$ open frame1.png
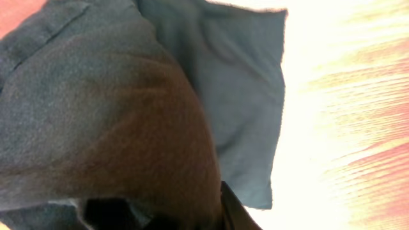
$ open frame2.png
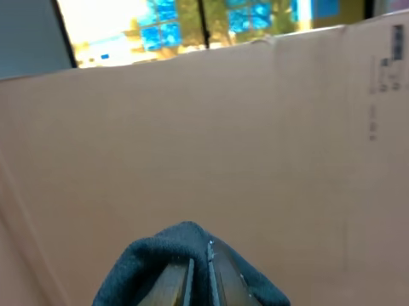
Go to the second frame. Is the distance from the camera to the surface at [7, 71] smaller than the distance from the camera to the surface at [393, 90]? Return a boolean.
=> false
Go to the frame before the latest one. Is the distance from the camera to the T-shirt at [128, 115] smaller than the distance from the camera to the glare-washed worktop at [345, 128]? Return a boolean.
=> true
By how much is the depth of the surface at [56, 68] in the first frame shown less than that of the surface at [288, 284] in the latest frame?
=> 0.568 m
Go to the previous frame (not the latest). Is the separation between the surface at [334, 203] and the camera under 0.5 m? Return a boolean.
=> true
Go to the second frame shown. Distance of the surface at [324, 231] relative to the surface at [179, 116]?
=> 0.437 m
